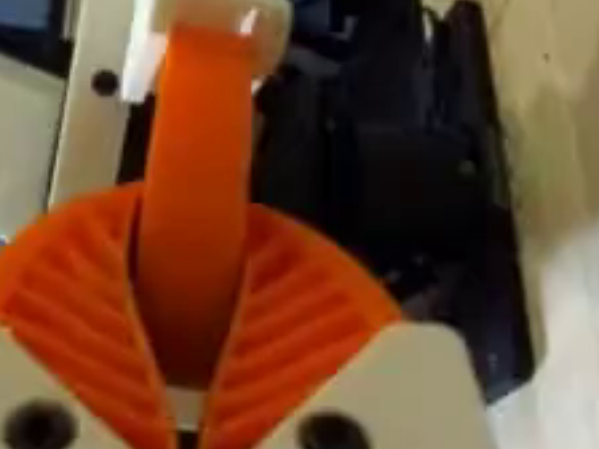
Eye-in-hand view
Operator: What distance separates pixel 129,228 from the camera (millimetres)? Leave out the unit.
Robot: 143
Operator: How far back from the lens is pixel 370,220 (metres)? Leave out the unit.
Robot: 0.441
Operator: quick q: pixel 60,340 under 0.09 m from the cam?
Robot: No.
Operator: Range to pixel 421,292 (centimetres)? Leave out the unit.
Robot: 50.0
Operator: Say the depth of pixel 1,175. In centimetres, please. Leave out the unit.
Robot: 31.7
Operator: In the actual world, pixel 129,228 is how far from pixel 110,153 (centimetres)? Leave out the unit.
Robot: 15.3
